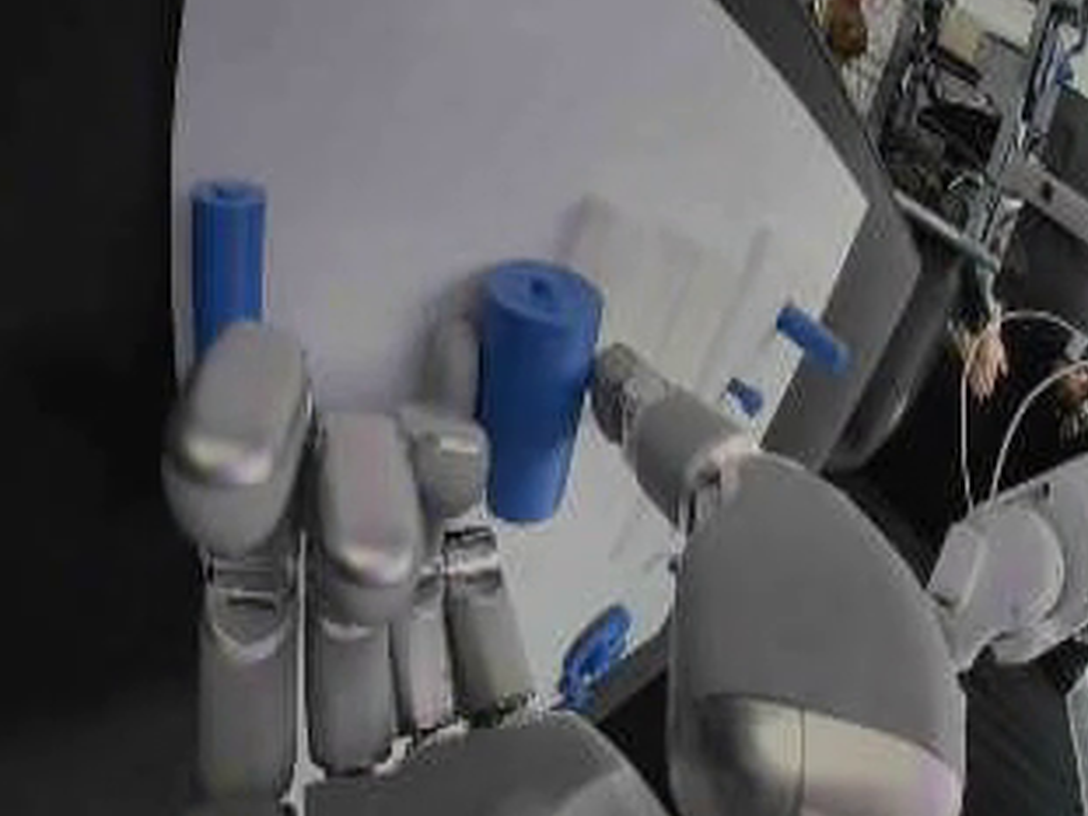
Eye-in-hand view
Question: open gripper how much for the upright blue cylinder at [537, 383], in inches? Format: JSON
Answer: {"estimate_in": 1.2}

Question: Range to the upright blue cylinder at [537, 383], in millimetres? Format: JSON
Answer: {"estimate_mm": 126}

